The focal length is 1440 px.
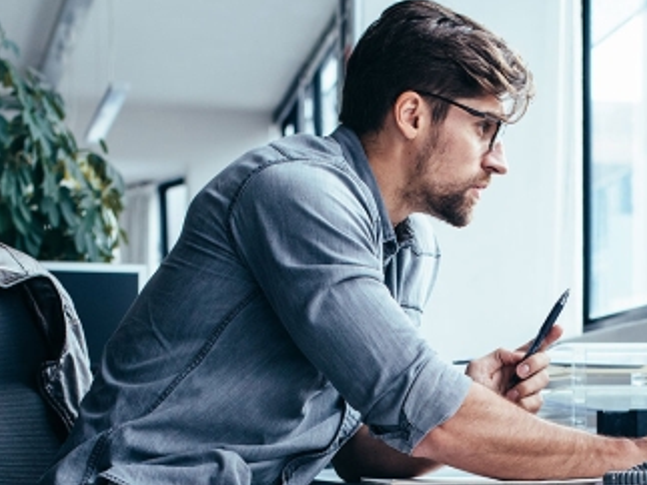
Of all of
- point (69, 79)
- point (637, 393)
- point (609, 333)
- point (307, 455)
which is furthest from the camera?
point (69, 79)

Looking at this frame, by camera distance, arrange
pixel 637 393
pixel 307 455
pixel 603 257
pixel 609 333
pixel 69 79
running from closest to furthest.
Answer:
pixel 307 455
pixel 637 393
pixel 609 333
pixel 603 257
pixel 69 79

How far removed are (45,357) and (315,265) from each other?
37cm

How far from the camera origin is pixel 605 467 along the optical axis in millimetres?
1518

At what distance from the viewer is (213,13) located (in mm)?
7121

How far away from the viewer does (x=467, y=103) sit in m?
1.79

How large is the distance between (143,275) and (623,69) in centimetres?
166

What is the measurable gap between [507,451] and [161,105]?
309 inches

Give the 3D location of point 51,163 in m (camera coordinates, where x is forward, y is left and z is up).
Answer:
(4.24, 0.79, 0.23)

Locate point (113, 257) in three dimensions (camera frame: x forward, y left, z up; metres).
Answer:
(4.53, 0.65, -0.05)

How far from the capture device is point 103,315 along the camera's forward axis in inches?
117

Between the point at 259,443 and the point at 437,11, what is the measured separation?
1.98 ft

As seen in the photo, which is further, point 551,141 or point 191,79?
point 191,79

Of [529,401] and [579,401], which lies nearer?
[529,401]

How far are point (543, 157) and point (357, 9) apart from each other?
0.67 m

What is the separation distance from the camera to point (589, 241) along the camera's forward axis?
4112 mm

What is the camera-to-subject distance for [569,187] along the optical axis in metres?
4.05

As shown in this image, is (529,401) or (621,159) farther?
(621,159)

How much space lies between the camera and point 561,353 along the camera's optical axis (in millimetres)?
2295

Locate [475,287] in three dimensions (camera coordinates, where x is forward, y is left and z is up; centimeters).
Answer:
(393, -42, -12)

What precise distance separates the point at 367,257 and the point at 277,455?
0.78 feet

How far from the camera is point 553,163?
391cm

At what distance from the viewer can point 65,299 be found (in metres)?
1.70
